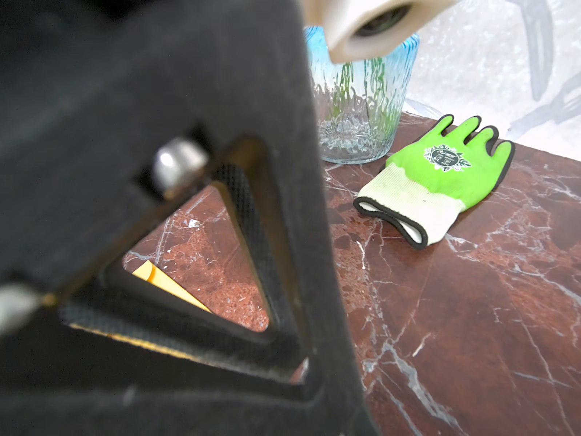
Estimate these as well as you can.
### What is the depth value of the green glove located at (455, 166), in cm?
About 25.8 centimetres from the camera.

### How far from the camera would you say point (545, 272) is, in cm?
It's about 18.7 centimetres away.

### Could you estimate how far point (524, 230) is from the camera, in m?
I'd estimate 0.217 metres.

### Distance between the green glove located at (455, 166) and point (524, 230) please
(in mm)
Estimated: 82 millimetres.

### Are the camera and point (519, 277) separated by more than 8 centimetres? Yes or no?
yes

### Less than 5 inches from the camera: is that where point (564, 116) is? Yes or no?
no

